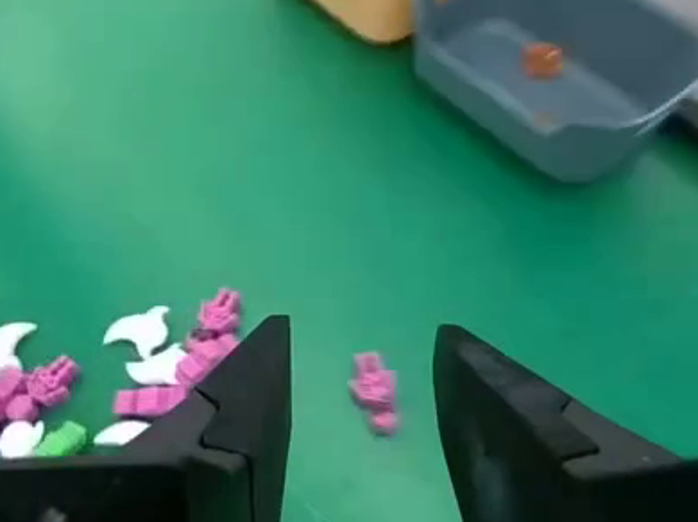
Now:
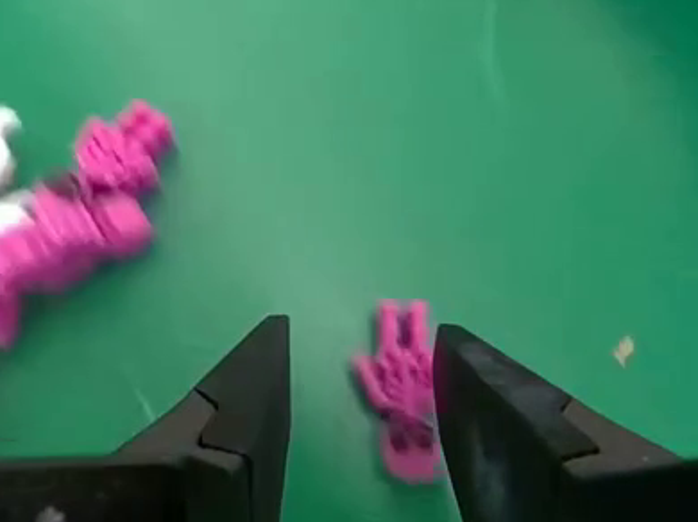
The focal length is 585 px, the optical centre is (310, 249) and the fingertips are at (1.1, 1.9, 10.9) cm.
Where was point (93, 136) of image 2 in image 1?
[207, 310]
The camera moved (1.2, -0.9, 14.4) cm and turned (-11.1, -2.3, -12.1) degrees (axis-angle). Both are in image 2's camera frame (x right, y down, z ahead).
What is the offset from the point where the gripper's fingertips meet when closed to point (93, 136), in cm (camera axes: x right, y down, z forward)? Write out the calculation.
Match in image 1: (207, 310)
Lens distortion: small
Corrected for the turn = (207, 310) rotated by (11.1, 2.3, 12.1) degrees = (232, 177)
Shift in x = 232 - 93 = 139 px
Pixels from centre = 232 - 310 = -78 px
Depth = (focal length * move right - pixels from centre * move ahead) / shift = (585 * 1.2 - (-78) * 14.4) / 139 = (702 - (-1123.2)) / 139 = 1825.2 / 139 = 13.1 cm
Right of the camera = (x - centre x) * depth / focal length = (93 - 310) * 13.1 / 585 = -4.9 cm
Down from the camera = (y - centre y) * depth / focal length = (136 - 249) * 13.1 / 585 = -2.5 cm
From the fingertips = (right, down, depth) - fingertips = (-4.9, -2.5, 13.1) - (1.1, 1.9, 10.9) = (-6.0, -4.4, 2.2) cm
Between the fingers? no
